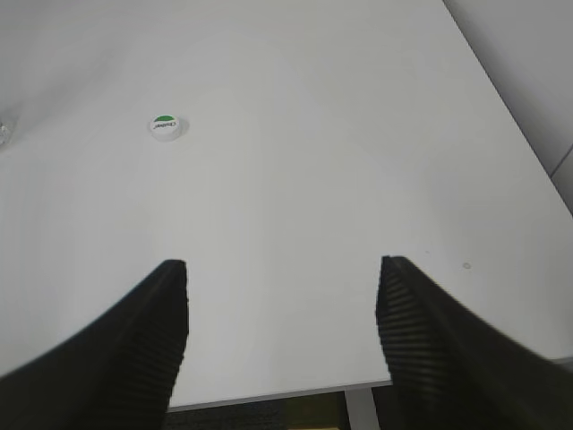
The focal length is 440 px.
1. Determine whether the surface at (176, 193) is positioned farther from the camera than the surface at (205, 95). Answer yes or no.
No
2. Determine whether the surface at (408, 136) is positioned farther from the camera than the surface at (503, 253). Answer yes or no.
Yes
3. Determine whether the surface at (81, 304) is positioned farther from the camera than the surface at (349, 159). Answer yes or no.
No
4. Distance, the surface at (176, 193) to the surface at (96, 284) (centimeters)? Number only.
10.6
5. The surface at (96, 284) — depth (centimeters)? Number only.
36.2
